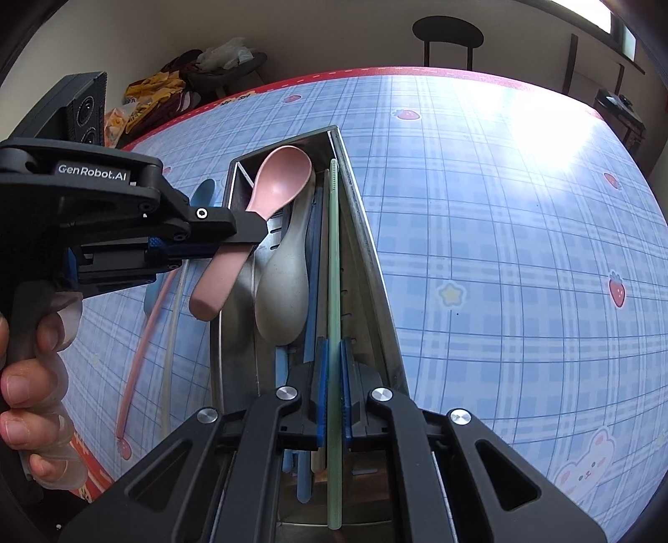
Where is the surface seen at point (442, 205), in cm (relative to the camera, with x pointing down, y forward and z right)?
(-5.3, 17.2, 8.2)

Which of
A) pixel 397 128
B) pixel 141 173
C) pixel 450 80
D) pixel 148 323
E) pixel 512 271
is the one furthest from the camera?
pixel 450 80

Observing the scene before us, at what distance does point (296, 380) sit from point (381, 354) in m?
0.039

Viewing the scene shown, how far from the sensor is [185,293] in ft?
0.635

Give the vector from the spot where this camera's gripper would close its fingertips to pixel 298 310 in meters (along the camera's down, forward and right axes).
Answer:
(-0.017, 0.015, -0.020)

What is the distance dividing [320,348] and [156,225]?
0.293ft

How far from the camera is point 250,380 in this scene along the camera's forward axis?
0.137m

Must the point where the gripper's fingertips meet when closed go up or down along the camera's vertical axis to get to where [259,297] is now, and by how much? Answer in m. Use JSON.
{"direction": "up", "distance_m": 0.025}

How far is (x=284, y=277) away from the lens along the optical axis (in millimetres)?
148

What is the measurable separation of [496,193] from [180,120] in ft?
1.957

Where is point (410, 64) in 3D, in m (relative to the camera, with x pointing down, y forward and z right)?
(-0.860, 0.731, 0.318)

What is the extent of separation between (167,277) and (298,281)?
146 millimetres

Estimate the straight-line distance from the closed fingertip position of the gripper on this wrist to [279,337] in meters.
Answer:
0.035

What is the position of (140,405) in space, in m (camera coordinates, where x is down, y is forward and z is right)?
(0.113, 0.158, -0.169)

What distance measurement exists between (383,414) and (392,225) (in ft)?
0.437

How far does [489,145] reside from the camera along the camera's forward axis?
189 mm

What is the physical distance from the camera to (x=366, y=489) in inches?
4.15

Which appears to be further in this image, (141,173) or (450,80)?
(450,80)

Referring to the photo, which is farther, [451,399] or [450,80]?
[450,80]

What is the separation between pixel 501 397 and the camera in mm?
111

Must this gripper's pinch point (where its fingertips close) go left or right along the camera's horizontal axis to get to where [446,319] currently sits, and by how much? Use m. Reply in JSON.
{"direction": "right", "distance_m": 0.067}

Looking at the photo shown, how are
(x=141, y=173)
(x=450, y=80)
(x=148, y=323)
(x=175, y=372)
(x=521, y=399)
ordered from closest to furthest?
(x=141, y=173), (x=521, y=399), (x=175, y=372), (x=148, y=323), (x=450, y=80)

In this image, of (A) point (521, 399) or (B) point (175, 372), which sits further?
(B) point (175, 372)

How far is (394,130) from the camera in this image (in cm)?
22.1

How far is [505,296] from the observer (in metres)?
0.135

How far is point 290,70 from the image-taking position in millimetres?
832

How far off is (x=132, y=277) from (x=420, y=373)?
0.578 feet
